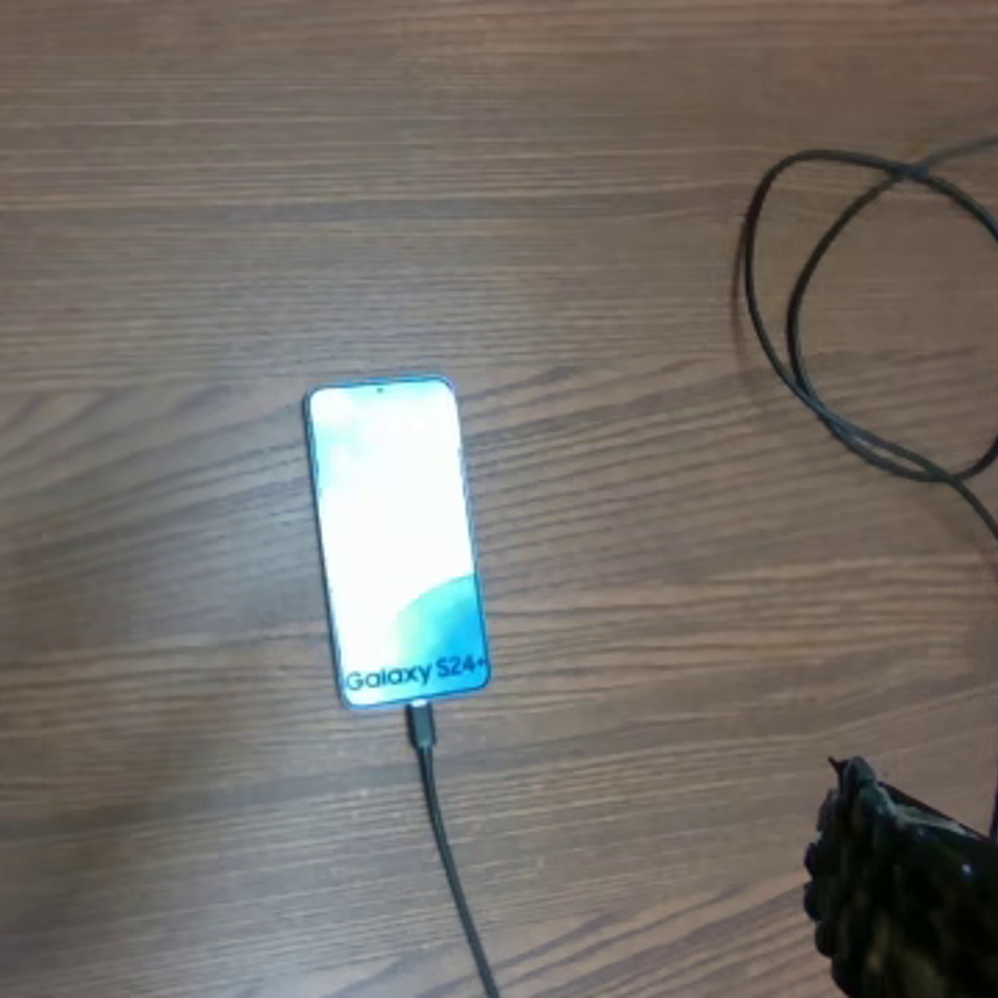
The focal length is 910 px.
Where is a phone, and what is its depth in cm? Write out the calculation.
Position in the image: (386, 442)
Endpoints: (377, 380), (417, 699)
Apparent size = √((417 − 377)² + (699 − 380)²) = 321 px
Actual size ≈ 15.7 cm
Distance from the camera = focal length × actual size ÷ apparent size = 910 × 15.7 ÷ 321 = 44.5 cm
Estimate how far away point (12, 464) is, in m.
0.415
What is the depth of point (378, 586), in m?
0.439
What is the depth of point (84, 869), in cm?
40.4
